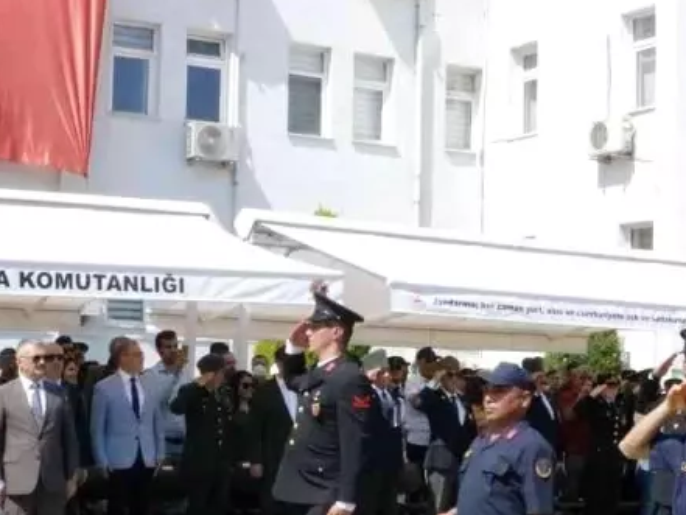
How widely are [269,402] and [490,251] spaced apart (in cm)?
409

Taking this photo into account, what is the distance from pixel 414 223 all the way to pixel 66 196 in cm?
1433

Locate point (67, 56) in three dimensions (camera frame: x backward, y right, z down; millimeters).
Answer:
(-24849, -3955, -2870)

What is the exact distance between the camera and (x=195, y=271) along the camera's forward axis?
14.2m

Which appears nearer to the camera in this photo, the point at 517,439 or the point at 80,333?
the point at 517,439

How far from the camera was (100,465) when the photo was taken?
46.1ft

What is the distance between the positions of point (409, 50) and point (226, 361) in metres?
15.4

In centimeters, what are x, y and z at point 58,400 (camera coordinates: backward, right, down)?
(-1174, -197, 100)

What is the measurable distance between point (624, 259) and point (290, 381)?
9.83m

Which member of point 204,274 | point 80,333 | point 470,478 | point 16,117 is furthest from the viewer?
point 16,117

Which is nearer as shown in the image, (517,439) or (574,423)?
(517,439)

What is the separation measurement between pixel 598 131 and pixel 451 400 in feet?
43.0

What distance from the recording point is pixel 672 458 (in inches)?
300

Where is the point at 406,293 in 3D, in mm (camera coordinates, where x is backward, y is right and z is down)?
(-15684, 596, 335)

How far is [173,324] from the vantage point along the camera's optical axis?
19.0 m

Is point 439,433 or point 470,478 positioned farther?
point 439,433

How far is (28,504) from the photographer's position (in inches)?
460

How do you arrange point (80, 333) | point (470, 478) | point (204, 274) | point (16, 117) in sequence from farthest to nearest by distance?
1. point (16, 117)
2. point (80, 333)
3. point (204, 274)
4. point (470, 478)

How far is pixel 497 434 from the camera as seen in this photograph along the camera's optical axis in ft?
24.0

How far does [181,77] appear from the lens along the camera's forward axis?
2672 centimetres

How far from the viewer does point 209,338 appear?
760 inches

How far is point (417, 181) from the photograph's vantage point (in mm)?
29222

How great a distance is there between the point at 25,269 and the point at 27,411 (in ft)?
6.76
